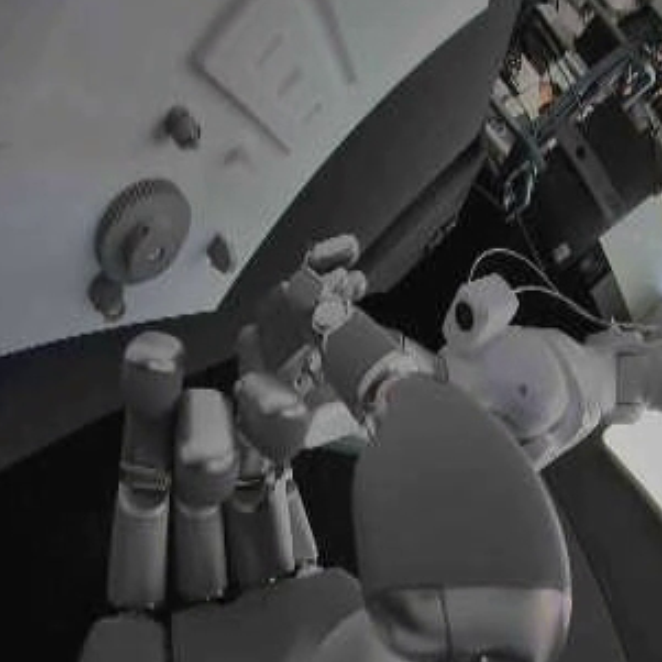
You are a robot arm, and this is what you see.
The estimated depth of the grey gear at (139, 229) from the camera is 0.142 meters.
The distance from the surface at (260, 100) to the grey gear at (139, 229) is 0.089 meters.
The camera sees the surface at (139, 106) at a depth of 0.107 meters.
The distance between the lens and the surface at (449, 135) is 0.470 meters.
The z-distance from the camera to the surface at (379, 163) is 0.380 meters.
